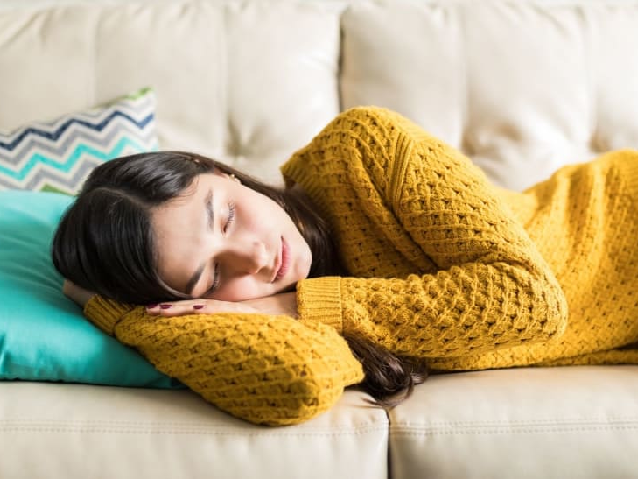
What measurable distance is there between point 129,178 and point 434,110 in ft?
2.65

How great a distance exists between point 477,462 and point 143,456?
16.3 inches

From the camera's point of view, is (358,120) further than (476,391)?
Yes

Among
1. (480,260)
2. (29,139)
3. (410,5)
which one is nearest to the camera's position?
(480,260)

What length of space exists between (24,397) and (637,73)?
57.3 inches

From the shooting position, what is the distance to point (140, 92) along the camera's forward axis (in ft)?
4.92

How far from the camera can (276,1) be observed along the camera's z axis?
5.46 feet

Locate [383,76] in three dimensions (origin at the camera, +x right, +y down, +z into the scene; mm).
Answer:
(150, -377, 1572)

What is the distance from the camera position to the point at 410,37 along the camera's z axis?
62.3 inches

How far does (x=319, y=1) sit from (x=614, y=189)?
1011 mm

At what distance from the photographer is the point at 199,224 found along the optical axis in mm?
971

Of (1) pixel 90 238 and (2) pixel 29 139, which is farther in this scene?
(2) pixel 29 139

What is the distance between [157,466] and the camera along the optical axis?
0.83 m

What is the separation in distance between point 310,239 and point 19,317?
1.51 ft

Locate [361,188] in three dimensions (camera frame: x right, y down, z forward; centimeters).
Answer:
(7, -8, 111)

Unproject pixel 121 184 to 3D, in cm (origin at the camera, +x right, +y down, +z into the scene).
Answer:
(-30, -8, 102)

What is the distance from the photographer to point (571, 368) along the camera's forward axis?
3.64 ft

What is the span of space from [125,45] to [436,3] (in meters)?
0.81

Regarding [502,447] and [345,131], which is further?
[345,131]

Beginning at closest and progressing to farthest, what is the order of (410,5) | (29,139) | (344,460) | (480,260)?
(344,460), (480,260), (29,139), (410,5)

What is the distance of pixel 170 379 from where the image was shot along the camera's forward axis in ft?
3.24

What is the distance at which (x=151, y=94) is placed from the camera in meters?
1.50

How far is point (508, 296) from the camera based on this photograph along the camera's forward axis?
3.20ft
